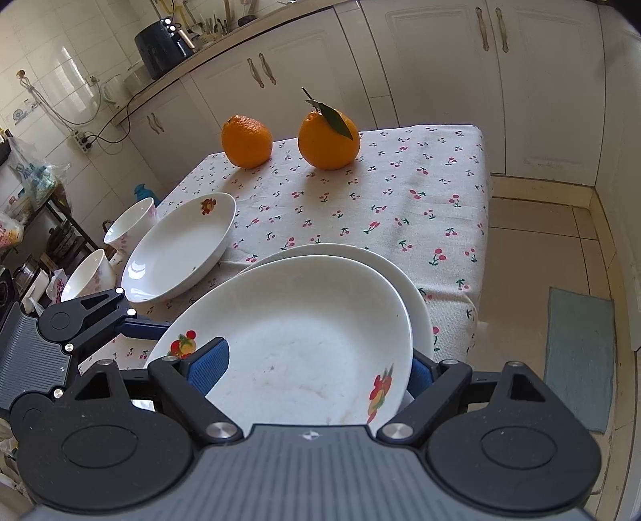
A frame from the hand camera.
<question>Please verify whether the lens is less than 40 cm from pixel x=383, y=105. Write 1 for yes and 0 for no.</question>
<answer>0</answer>
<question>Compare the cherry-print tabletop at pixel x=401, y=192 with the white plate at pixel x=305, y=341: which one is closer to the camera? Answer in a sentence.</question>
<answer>Pretty sure it's the white plate.</answer>
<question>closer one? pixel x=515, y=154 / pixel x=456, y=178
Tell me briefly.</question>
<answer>Pixel x=456, y=178, I think.</answer>
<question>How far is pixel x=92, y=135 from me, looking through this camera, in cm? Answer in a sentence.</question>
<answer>It's roughly 133 cm from the lens.</answer>
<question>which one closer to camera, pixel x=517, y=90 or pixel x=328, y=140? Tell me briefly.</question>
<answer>Looks like pixel x=328, y=140.</answer>
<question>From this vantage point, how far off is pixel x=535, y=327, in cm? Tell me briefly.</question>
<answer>Close to 62 cm.</answer>
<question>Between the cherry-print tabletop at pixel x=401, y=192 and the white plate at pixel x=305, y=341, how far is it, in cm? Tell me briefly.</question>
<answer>Looks like 20 cm.</answer>
